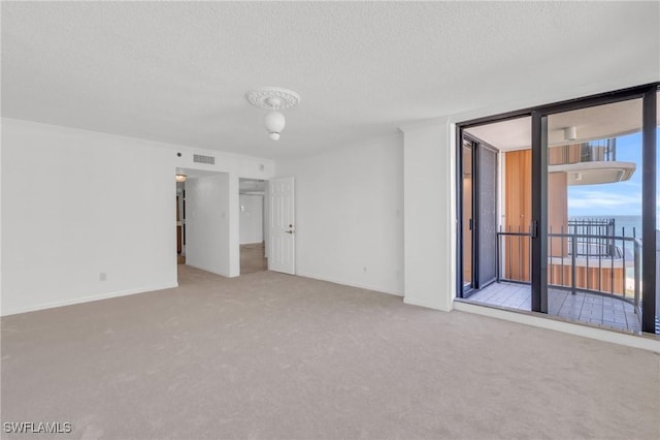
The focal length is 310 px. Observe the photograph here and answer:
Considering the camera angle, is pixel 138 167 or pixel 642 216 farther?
pixel 138 167

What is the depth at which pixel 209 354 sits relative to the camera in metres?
2.78

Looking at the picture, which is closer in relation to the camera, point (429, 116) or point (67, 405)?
point (67, 405)

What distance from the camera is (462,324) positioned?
348cm

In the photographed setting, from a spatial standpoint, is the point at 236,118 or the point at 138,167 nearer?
the point at 236,118

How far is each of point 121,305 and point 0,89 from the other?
2811 mm

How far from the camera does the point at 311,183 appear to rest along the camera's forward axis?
6242 millimetres

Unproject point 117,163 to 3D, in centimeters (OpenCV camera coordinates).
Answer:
(-330, -87, 477)

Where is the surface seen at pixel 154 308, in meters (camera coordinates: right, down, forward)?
(-2.38, 1.20, 4.17)

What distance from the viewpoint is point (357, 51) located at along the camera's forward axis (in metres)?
2.29

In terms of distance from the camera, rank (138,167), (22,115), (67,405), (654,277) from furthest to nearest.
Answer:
(138,167)
(22,115)
(654,277)
(67,405)

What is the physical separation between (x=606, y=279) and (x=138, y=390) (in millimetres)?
6652

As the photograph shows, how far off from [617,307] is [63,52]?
634cm

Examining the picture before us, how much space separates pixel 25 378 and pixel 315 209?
4.57 metres

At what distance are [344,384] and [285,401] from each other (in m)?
0.46

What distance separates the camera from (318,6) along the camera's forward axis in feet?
5.90

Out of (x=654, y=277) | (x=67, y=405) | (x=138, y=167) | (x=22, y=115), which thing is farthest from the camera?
(x=138, y=167)

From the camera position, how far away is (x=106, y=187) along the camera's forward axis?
4672mm

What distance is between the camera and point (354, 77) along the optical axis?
2748 millimetres

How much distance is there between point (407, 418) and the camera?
1908 mm

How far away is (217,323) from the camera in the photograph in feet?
11.7

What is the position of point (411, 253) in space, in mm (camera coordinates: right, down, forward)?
(1155, 472, 4332)

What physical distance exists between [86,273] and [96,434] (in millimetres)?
3532
